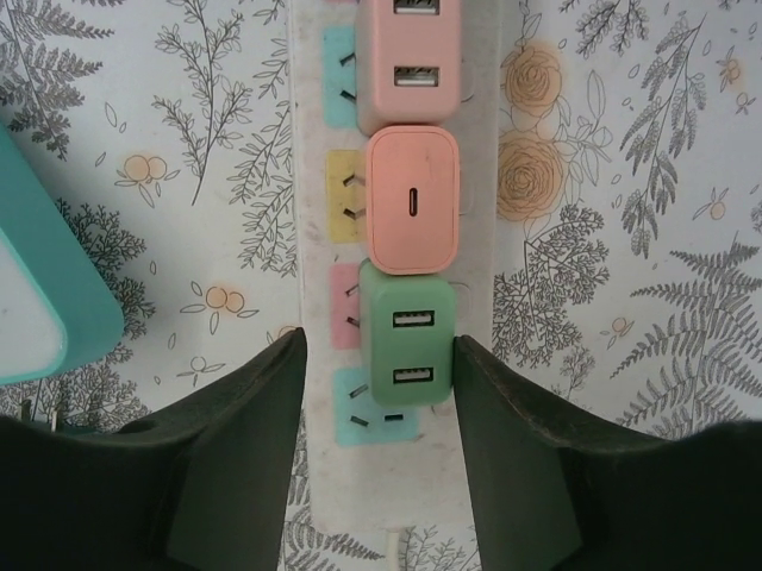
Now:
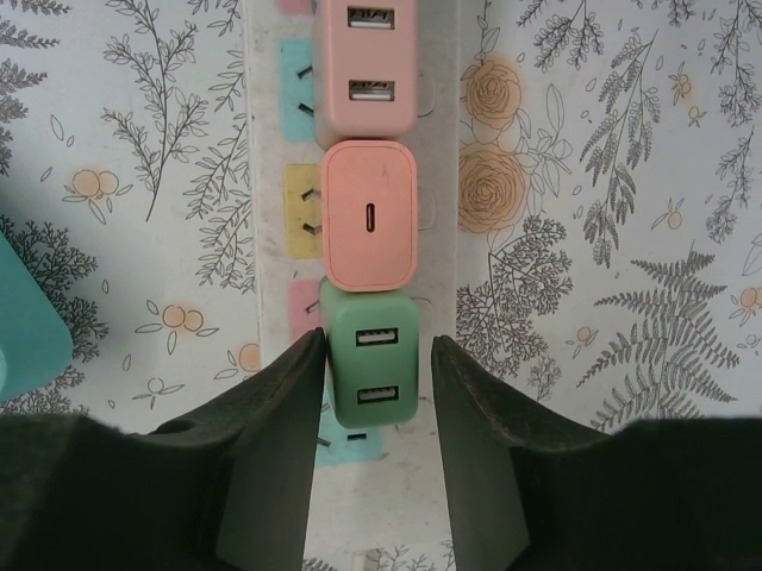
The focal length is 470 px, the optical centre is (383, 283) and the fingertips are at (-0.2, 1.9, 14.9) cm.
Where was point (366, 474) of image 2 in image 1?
[402, 454]
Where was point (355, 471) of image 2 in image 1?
[391, 451]
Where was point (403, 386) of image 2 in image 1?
[437, 367]
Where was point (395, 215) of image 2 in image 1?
[437, 200]
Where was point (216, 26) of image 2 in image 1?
[261, 15]
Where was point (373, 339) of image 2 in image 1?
[409, 320]
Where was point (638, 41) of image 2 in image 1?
[685, 25]
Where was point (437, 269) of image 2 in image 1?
[475, 254]
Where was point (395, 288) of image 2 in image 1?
[436, 271]
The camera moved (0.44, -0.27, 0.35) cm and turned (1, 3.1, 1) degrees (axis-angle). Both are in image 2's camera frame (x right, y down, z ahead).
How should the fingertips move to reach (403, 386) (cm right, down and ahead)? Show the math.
Match in image 1: (437, 367)
Lens distortion: small
With the camera's turn undone = (437, 367) rotated by (-1, -3.1, -1) degrees = (413, 374)
Disparity in y = 374 - 386 = -12 px
Pixels from centre = 374 - 283 = 91 px
Depth = (focal length * move down - pixels from centre * move ahead) / disparity = (470 * (-0.27) - 91 * 0.35) / (-12) = (-126.9 - 31.85) / (-12) = -158.75 / (-12) = 13.2 cm
Right of the camera = (x - centre x) * depth / focal length = (403 - 383) * 13.2 / 470 = 0.6 cm
Down from the camera = (y - centre y) * depth / focal length = (386 - 283) * 13.2 / 470 = 2.9 cm
Offset = (right, down, depth) - fingertips = (0.6, 2.9, 13.2) - (-0.2, 1.9, 14.9) = (0.8, 1.0, -1.7) cm
Would the fingertips close on that exact spot? yes
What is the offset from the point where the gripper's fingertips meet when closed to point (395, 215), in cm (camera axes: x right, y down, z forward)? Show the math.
Match in image 1: (437, 200)
Lens distortion: small
With the camera's turn undone = (437, 200) rotated by (-1, -3.1, -1) degrees = (410, 208)
Disparity in x = 410 - 395 = 15 px
Pixels from centre = 410 - 383 = 27 px
Depth = (focal length * move right - pixels from centre * move ahead) / disparity = (470 * 0.44 - 27 * 0.35) / 15 = (206.8 - 9.45) / 15 = 197.35 / 15 = 13.2 cm
Right of the camera = (x - centre x) * depth / focal length = (395 - 383) * 13.2 / 470 = 0.3 cm
Down from the camera = (y - centre y) * depth / focal length = (215 - 283) * 13.2 / 470 = -1.9 cm
Offset = (right, down, depth) - fingertips = (0.3, -1.9, 13.2) - (-0.2, 1.9, 14.9) = (0.5, -3.8, -1.7) cm
Would the fingertips close on that exact spot? no
